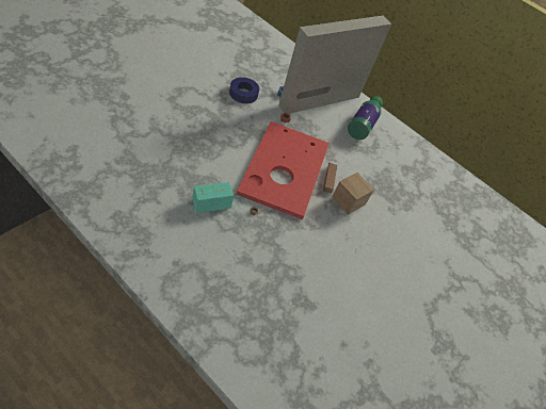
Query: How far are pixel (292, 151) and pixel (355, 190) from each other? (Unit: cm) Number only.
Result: 15.3
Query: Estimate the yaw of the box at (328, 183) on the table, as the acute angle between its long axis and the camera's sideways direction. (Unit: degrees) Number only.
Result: 78
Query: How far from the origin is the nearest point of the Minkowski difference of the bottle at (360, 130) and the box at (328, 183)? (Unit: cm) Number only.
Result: 10.7
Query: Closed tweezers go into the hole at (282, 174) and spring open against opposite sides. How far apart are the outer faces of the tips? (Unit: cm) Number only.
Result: 4.5
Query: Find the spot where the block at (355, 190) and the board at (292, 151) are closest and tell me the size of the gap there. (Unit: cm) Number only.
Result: 3.8
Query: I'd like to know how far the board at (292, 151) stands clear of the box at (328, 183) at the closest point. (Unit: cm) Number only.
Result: 1.2
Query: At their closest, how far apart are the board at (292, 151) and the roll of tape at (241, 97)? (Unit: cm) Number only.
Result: 6.9
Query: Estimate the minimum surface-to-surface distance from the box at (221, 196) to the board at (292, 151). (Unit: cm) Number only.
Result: 1.6
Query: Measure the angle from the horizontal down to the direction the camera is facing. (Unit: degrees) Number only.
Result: 51
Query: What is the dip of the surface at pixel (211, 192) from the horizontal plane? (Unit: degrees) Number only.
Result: 1
